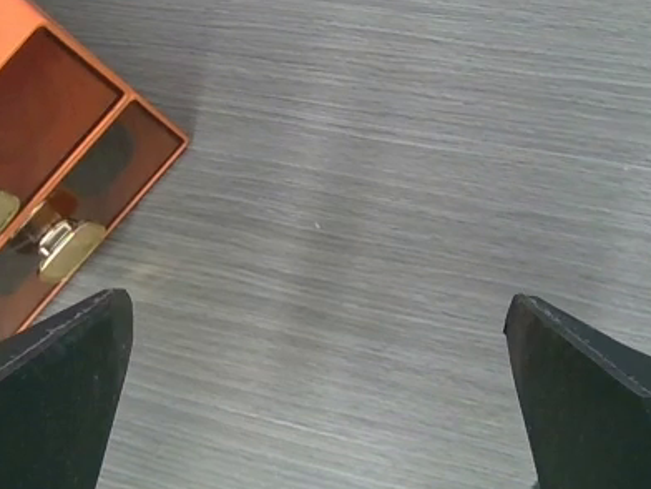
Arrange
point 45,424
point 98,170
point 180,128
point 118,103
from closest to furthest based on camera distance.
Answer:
point 45,424
point 118,103
point 98,170
point 180,128

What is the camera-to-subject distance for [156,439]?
1.139ft

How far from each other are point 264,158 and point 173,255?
7.3 cm

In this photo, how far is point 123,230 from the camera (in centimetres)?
36.8

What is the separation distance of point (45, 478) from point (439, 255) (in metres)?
0.254

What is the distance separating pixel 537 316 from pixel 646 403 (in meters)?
0.044

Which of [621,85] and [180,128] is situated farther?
[180,128]

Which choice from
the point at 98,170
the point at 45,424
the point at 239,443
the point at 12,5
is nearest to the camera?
the point at 45,424

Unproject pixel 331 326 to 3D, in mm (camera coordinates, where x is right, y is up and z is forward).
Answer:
(3, -43, 341)

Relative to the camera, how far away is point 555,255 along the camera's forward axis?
0.326m

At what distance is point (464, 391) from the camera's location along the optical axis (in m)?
0.325

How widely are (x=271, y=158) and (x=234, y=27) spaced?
0.273 ft

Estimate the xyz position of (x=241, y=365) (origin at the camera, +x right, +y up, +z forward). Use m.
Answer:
(-0.044, -0.063, 0.345)

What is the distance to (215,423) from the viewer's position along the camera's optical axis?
343mm

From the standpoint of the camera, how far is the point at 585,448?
105mm

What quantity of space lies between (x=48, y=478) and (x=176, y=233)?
26.2 cm

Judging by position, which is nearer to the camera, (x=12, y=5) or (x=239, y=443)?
(x=12, y=5)

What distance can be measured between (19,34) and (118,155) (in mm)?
101

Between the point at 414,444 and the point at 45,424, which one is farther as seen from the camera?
the point at 414,444

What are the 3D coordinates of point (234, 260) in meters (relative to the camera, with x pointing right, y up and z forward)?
(-0.049, -0.008, 0.355)

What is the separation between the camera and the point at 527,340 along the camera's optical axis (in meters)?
0.135

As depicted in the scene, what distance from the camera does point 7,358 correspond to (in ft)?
0.327

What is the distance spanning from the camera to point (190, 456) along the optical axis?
1.125 ft
